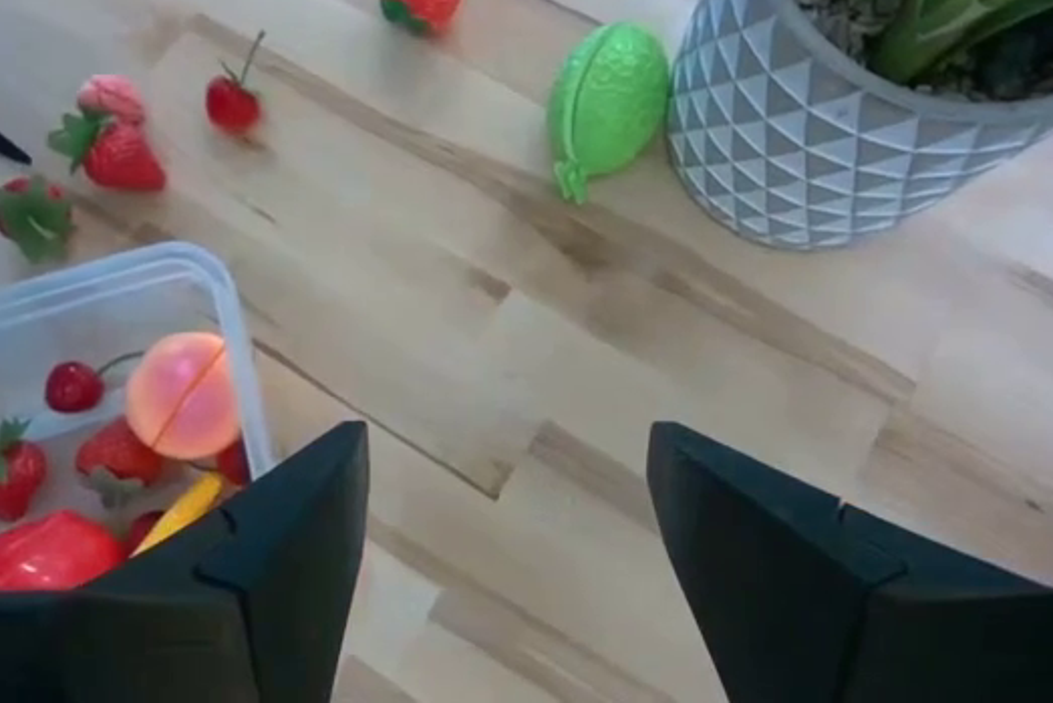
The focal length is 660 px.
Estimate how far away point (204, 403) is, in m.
0.26
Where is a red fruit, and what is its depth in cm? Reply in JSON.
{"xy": [57, 550], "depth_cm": 24.9}
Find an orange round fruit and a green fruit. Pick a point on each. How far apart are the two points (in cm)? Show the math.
Orange round fruit: pixel (182, 399), depth ~ 25.8 cm
Green fruit: pixel (609, 99), depth ~ 28.7 cm
Gap across the image ~ 21.8 cm
Depth gap = 28.7 - 25.8 = 2.9 cm
Total distance = sqrt(gap across the image**2 + depth gap**2) = sqrt(21.8**2 + 2.9**2) = 22.0 cm
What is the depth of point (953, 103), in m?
0.19
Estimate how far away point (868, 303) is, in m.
0.30
